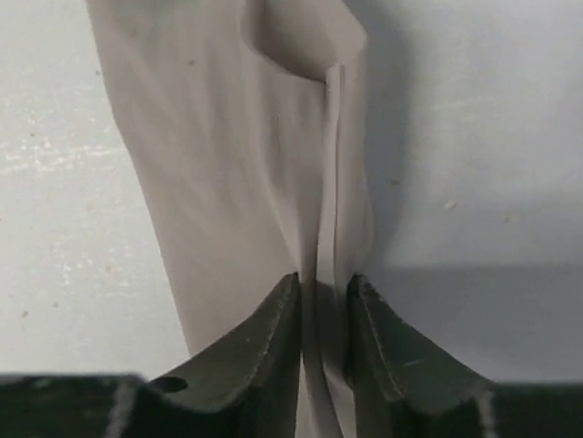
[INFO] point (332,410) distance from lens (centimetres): 14.6
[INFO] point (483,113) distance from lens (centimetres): 12.5
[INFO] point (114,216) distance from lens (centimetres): 18.9
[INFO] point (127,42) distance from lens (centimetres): 16.2
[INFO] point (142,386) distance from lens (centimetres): 3.6
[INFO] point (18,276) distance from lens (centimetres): 22.1
